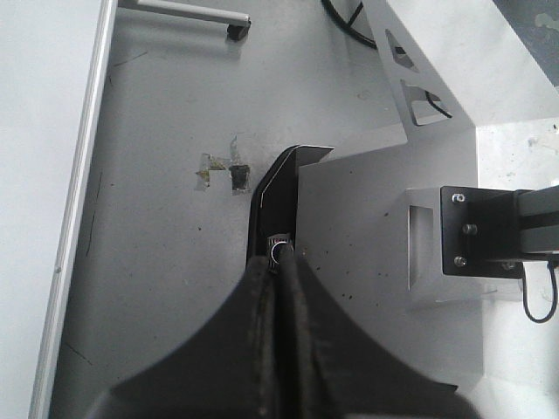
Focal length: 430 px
Calculate the distance from the surface at (x=241, y=84) to the surface at (x=431, y=116). 27.3 inches
Tell me the distance from the viewpoint to the surface at (x=307, y=245). 32.9 inches
am i right that the surface at (x=86, y=94) is further from camera than the surface at (x=167, y=199)
Reply YES or NO. NO
Can you tell me whether the surface at (x=119, y=250) or the surface at (x=431, y=116) is closer to the camera? the surface at (x=431, y=116)
Work out how far the surface at (x=241, y=84) is from the camera's viewpoint. 45.1 inches
Please give distance of the surface at (x=119, y=250) from the surface at (x=307, y=245). 18.4 inches
